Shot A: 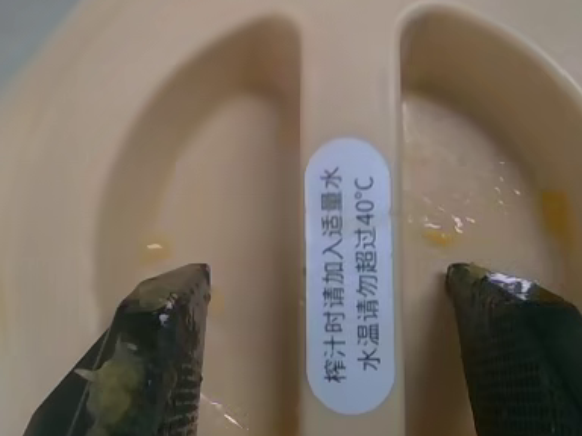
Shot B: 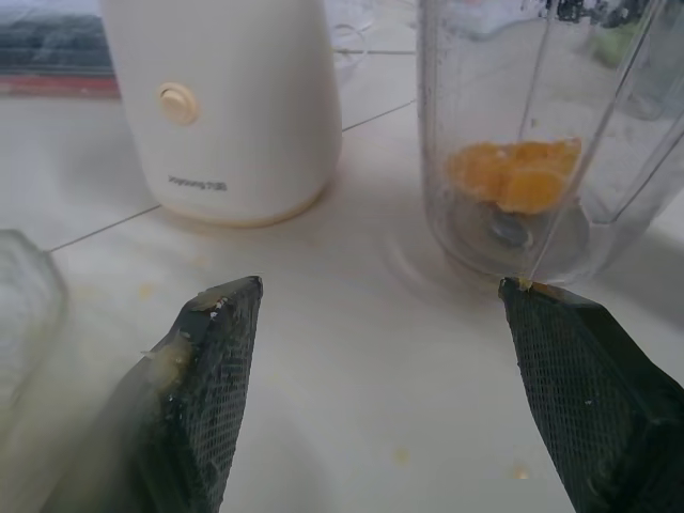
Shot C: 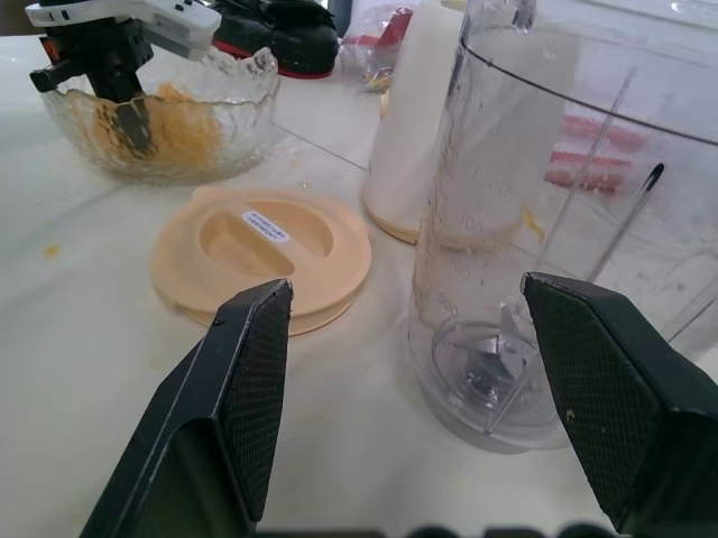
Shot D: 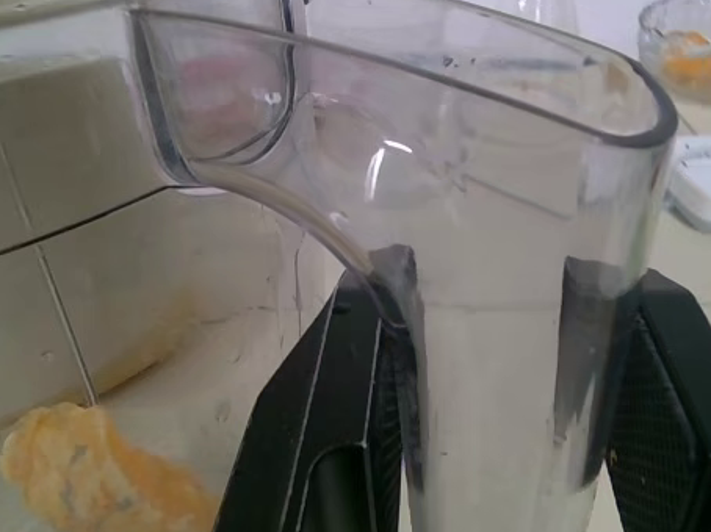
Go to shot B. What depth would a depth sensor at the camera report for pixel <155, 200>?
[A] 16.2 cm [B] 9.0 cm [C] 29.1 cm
C
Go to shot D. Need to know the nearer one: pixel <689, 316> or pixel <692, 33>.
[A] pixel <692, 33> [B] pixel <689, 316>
B
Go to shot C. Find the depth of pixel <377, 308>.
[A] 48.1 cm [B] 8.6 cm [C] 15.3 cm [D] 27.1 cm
D
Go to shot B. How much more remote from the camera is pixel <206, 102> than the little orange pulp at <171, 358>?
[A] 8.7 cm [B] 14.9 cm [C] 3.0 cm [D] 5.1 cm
B
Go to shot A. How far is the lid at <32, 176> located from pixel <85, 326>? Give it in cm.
2.9 cm.
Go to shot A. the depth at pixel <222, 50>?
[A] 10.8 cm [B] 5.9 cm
A
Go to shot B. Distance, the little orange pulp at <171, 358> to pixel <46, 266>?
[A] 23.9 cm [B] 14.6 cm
A
